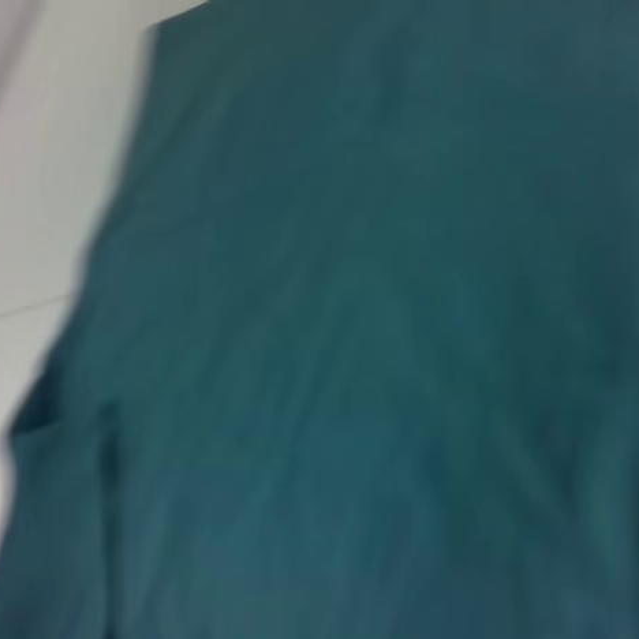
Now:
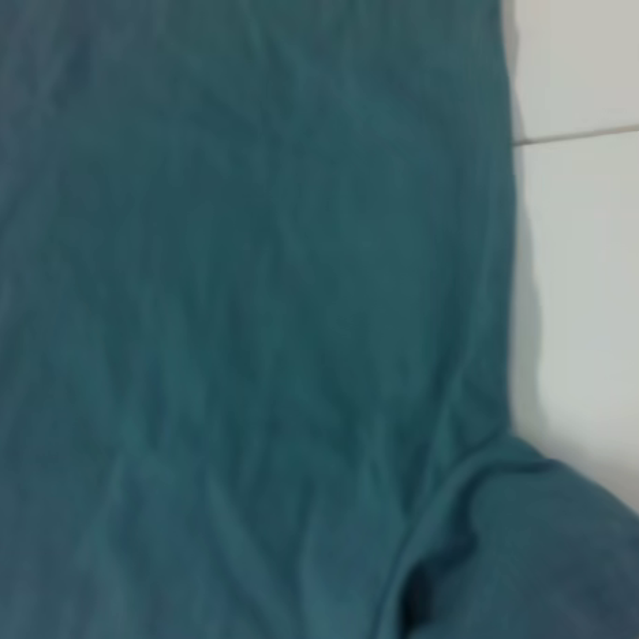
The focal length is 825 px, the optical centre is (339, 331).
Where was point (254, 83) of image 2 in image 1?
[524, 79]
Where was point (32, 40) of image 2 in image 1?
[342, 86]
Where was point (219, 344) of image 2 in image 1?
[504, 302]
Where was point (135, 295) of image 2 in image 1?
[432, 272]
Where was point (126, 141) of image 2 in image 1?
[419, 150]
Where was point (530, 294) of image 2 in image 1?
out of view
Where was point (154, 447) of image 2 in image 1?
[455, 391]
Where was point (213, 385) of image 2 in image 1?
[501, 336]
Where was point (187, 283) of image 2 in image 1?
[474, 255]
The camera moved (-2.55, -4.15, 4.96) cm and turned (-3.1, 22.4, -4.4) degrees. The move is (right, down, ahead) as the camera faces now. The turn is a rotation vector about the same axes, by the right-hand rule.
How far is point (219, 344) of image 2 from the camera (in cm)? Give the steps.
Match in image 1: (504, 302)
Lens distortion: small
Without the rotation = (504, 302) rotated by (3.1, -22.4, 4.4) degrees = (181, 257)
Parallax in y = 257 - 344 = -87 px
Pixels from centre = 257 - 331 = -74 px
Depth = (focal length * move down - pixels from centre * move ahead) / parallax = (825 * (-4.15) - (-74) * 4.96) / (-87) = (-3423.75 - (-367.04)) / (-87) = -3056.71 / (-87) = 35.1 cm
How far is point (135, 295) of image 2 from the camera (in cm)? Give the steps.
Match in image 1: (432, 272)
Lens distortion: small
Without the rotation = (432, 272) rotated by (3.1, -22.4, 4.4) degrees = (109, 218)
Parallax in y = 218 - 295 = -77 px
Pixels from centre = 218 - 331 = -113 px
Depth = (focal length * move down - pixels from centre * move ahead) / parallax = (825 * (-4.15) - (-113) * 4.96) / (-77) = (-3423.75 - (-560.48)) / (-77) = -2863.27 / (-77) = 37.2 cm
